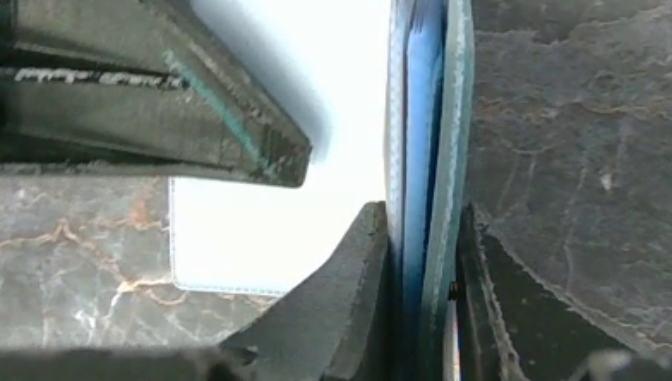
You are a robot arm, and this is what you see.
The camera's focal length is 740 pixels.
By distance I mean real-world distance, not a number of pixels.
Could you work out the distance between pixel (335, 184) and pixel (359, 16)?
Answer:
4.2 centimeters
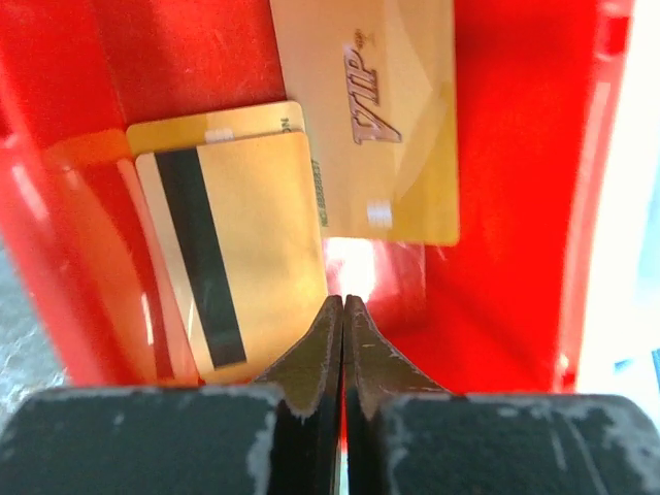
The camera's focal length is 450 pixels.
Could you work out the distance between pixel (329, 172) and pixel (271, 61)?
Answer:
3.9 centimeters
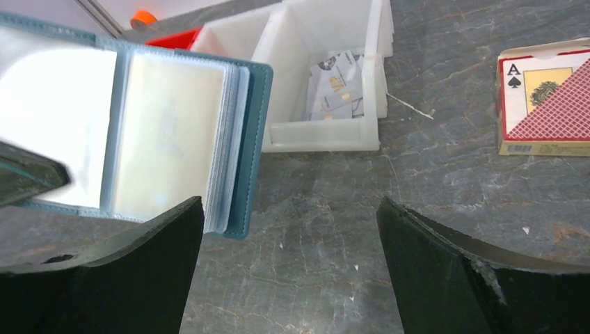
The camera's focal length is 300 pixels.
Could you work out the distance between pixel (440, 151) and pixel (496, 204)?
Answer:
6.2 centimeters
